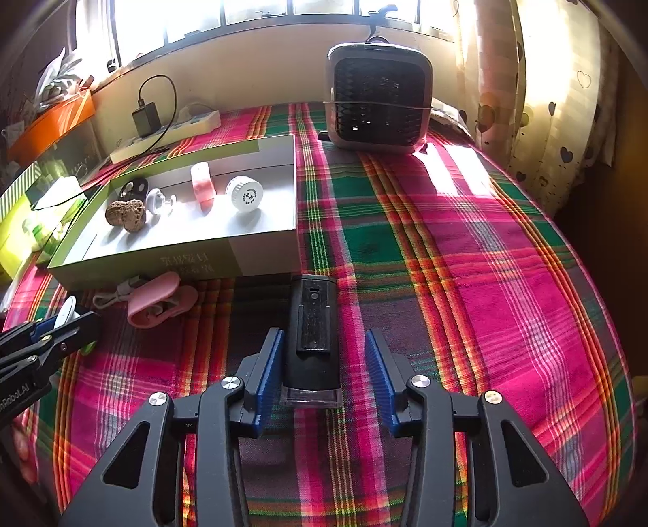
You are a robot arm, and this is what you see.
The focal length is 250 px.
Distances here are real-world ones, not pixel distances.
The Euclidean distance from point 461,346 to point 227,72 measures 0.60m.
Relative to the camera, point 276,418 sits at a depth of 0.10m.
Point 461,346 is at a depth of 0.12m.
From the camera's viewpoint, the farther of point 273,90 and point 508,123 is point 273,90.
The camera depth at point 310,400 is 0.10m.
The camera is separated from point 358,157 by 0.26m.
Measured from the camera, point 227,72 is 0.38m away.
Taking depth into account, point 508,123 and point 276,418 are 0.49m apart.
